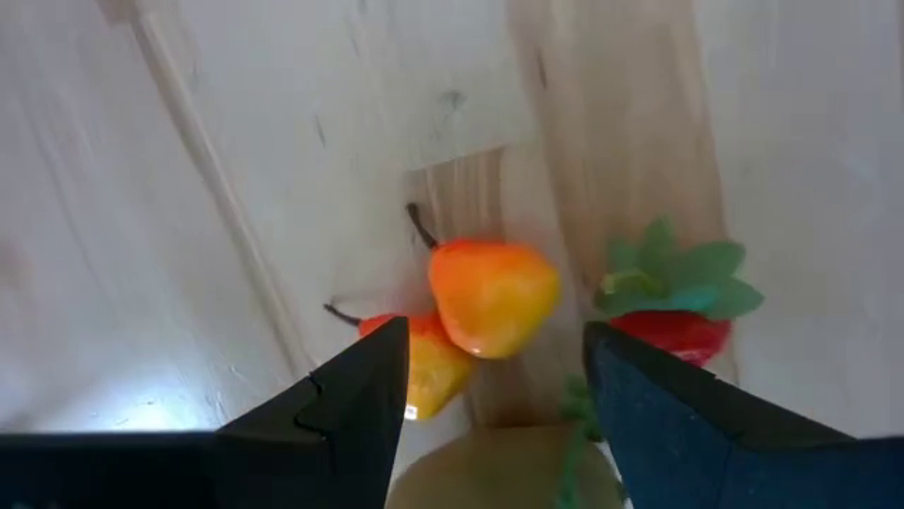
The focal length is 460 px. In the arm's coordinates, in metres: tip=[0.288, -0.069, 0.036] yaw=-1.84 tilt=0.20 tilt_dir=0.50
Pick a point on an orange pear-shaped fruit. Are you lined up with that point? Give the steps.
Orange pear-shaped fruit: pixel (495, 277)
Spot straight below the gripper: (498, 334)
Offset right in the picture ≈ -0.002 m
Offset up in the picture ≈ 0.013 m
Picture right, in the arm's axes = (cos(yaw), sin(yaw)) = (cos(-1.84), sin(-1.84)) = (-0.266, -0.964)
Picture up, in the arm's axes = (-sin(yaw), cos(yaw)) = (0.964, -0.266)
Move = offset right * picture right + offset up * picture up = -0.002 * (-0.266, -0.964) + 0.013 * (0.964, -0.266) = (0.013, -0.002) m
Goal = tip + move = (0.288, -0.069) + (0.013, -0.002) = (0.301, -0.071) m
Distance to move = sqrt(0.013^2 + (-0.002)^2) = 0.013 m
Lined up (within 0.02 m)? 0.013 < 0.02, so yes
